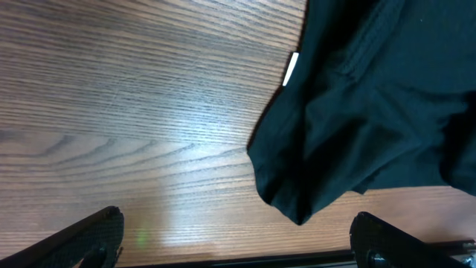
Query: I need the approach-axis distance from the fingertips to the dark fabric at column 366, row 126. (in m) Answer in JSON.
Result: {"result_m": 0.138}
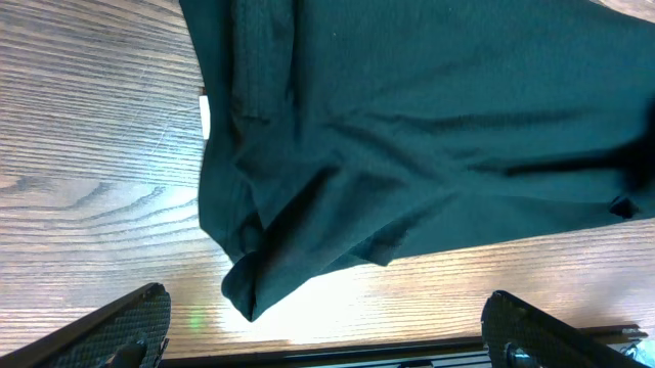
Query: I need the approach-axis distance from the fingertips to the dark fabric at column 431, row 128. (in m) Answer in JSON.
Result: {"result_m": 0.143}
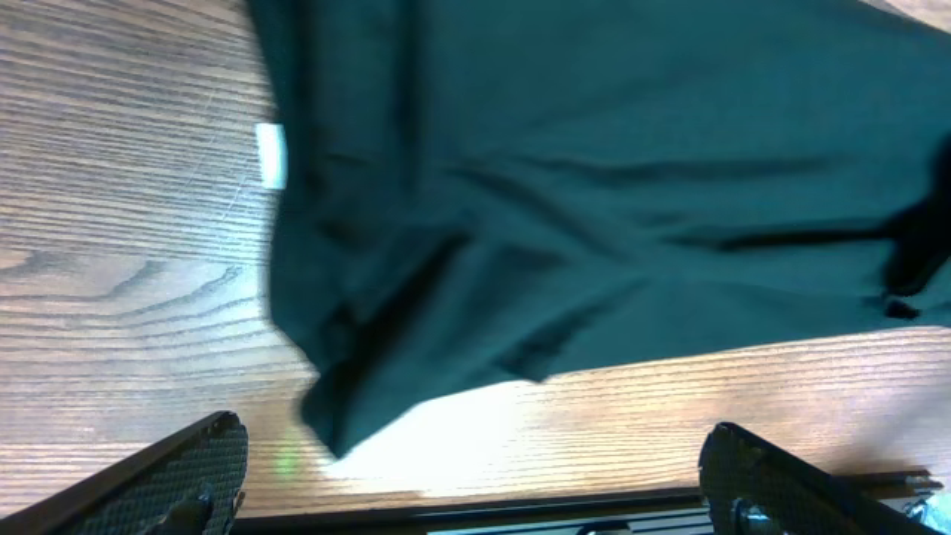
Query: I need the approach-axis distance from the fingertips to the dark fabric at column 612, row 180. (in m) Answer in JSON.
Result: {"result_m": 0.145}
